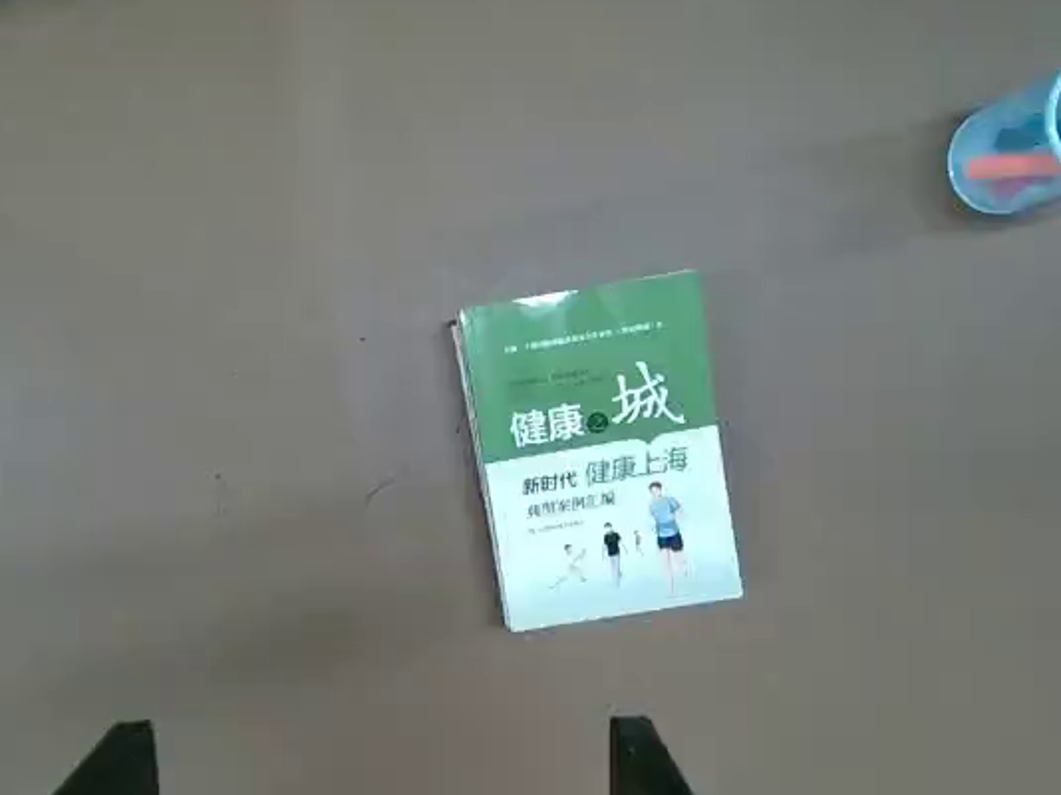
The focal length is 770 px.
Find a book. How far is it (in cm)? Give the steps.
Location: (591, 400)
Opposite edges: (574, 291), (626, 613)
Span in the image = √((626 − 574)² + (613 − 291)²) = 326 px
Physical span ≈ 23.8 cm
Distance from the camera = focal length × physical span ÷ span in the image = 770 × 23.8 ÷ 326 = 56.2 cm
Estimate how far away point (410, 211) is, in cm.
58.9
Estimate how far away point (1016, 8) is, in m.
0.581
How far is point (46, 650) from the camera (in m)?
0.609
